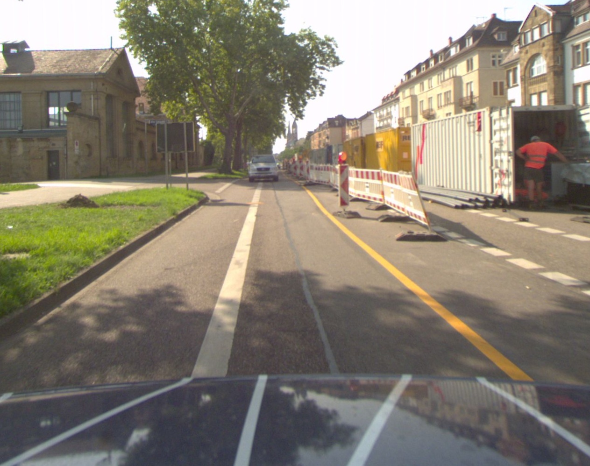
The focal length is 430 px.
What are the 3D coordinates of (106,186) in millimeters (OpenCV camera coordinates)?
(-9655, -2353, 20804)

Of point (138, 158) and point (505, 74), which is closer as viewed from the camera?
point (138, 158)

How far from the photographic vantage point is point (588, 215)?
10.3 metres

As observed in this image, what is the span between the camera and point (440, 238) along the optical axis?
27.8 ft

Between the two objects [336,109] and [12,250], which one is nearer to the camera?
[12,250]

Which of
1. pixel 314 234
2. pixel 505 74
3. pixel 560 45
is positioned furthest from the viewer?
pixel 505 74

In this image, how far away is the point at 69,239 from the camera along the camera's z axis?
7699 millimetres

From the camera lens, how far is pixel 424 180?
16.3 meters

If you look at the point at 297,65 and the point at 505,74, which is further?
the point at 505,74

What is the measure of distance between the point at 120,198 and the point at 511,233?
11802 millimetres

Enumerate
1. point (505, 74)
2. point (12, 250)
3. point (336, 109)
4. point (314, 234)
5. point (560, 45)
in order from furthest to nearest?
1. point (505, 74)
2. point (560, 45)
3. point (336, 109)
4. point (314, 234)
5. point (12, 250)

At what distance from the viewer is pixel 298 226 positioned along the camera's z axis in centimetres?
1023

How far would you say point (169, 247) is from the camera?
8.23m

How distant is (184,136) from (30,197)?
606 centimetres

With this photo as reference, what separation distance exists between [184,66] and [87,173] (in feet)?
40.2

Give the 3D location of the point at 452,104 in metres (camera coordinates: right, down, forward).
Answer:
(22.39, -18.50, 60.64)

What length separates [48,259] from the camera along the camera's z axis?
6333 mm

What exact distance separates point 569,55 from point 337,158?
23844 mm

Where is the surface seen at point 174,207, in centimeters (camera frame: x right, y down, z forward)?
(-375, -82, 1288)

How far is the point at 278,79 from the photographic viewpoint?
44.7m

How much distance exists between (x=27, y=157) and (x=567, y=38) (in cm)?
4552

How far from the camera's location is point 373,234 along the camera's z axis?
358 inches

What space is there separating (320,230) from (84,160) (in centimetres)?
2473
